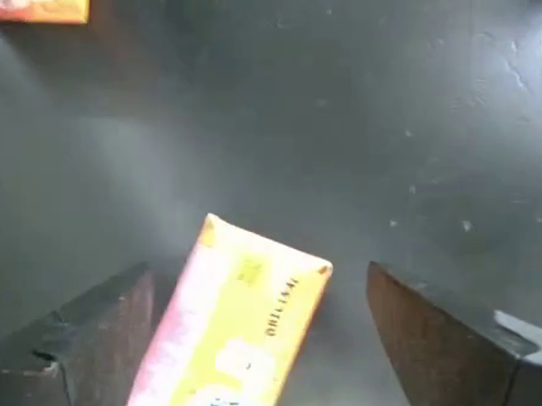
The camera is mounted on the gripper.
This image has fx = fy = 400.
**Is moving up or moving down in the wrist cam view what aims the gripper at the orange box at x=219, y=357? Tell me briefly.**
Direction: down.

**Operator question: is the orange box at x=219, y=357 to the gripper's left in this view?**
Yes

